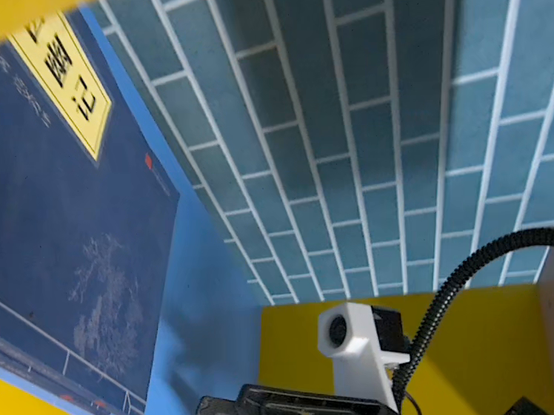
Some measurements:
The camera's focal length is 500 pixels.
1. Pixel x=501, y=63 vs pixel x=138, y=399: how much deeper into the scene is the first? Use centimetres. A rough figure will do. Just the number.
28
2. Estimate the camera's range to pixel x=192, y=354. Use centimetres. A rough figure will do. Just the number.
36
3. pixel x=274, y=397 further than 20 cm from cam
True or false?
true
